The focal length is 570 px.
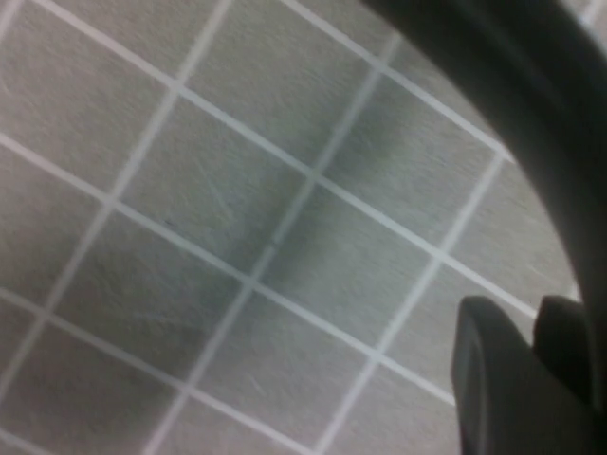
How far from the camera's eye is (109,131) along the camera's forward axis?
6.90 inches

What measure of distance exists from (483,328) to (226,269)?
105 mm

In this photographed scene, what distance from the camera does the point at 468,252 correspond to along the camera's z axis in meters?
0.195

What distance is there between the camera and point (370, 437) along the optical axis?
0.646ft

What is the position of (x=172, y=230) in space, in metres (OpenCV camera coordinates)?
(-0.039, -0.001, 0.181)

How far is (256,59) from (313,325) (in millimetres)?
88

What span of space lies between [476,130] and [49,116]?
13.5 cm

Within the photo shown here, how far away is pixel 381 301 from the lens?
0.192m

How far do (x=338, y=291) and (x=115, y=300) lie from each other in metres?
0.071

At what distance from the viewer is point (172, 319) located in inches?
7.24

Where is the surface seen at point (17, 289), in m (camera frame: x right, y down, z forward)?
(-0.085, 0.017, 0.176)

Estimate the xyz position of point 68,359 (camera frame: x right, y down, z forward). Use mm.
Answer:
(-71, 39, 180)

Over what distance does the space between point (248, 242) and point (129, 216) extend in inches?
1.48

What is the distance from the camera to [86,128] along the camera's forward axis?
174mm

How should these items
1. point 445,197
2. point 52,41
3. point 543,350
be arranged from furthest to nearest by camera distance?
point 445,197, point 52,41, point 543,350

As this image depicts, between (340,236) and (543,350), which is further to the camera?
(340,236)

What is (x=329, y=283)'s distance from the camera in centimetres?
18.9

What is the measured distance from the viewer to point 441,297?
0.195 metres

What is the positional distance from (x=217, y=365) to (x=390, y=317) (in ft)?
0.195

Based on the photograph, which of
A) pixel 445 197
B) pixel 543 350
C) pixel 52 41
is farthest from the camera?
pixel 445 197

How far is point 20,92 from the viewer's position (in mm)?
171

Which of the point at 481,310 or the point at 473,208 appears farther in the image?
the point at 473,208

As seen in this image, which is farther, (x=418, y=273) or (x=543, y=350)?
(x=418, y=273)
